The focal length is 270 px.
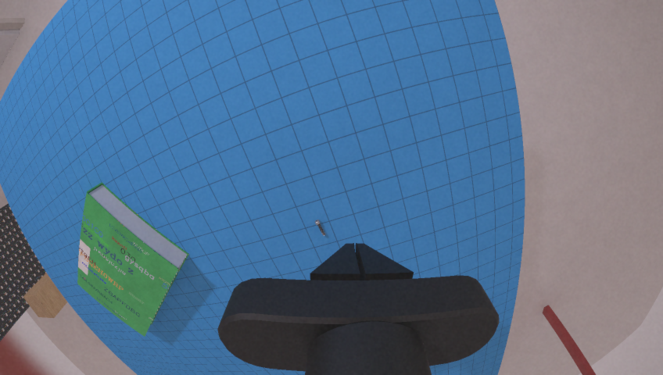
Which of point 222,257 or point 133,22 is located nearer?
point 133,22

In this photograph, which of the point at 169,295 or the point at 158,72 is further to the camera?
the point at 169,295

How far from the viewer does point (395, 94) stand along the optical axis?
211 millimetres

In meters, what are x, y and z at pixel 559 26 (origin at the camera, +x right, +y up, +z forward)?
(0.988, 0.697, 0.737)

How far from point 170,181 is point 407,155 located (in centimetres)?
22.9

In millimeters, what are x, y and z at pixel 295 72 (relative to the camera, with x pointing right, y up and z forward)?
(-29, 93, 205)

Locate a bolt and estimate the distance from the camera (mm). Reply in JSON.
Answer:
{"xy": [320, 226], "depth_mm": 255}

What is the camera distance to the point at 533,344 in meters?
1.571

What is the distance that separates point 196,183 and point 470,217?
0.277 meters

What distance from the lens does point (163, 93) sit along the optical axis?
20.7 cm

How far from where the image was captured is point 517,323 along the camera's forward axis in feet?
4.646

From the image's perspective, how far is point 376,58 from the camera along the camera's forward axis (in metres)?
0.200

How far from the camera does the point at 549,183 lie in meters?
1.017

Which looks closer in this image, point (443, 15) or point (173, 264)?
point (443, 15)

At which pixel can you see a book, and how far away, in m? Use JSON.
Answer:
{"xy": [125, 259], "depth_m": 0.248}

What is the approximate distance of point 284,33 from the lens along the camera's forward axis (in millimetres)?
192

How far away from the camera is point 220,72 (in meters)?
0.203

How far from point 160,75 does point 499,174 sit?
1.111 ft

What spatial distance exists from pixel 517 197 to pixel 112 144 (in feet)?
1.447
